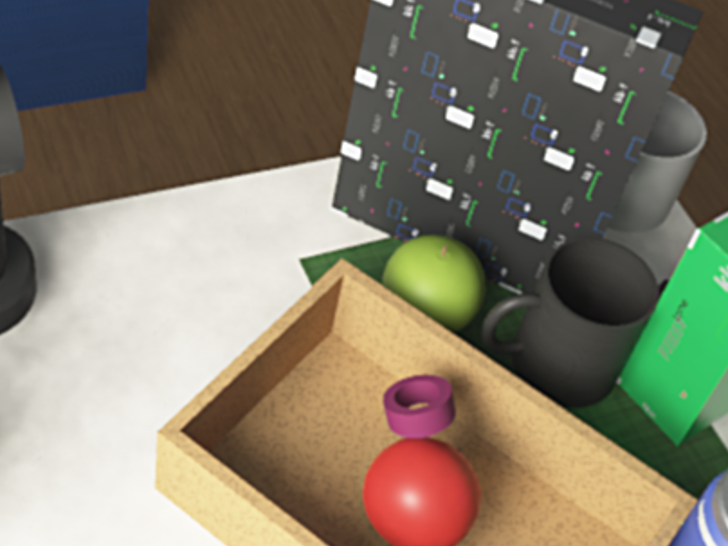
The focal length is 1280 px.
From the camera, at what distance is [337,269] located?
94.0 cm

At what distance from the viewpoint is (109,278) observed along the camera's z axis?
0.999 m

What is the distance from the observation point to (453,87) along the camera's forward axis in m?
0.927

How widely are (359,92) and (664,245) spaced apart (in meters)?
0.318

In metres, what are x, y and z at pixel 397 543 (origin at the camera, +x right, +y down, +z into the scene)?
(0.022, 0.179, 0.853)

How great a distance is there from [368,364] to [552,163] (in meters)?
0.206

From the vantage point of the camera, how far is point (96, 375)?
3.089 ft

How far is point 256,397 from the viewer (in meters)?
0.931

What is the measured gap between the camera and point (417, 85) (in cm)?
94.0

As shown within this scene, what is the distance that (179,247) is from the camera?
1028 mm

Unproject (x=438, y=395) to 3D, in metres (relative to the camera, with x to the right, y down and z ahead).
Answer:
(0.050, 0.083, 0.868)

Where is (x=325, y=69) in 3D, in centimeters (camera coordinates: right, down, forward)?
(-7.7, -40.2, 251.5)

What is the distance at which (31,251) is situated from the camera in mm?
964

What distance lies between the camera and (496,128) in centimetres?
93.7
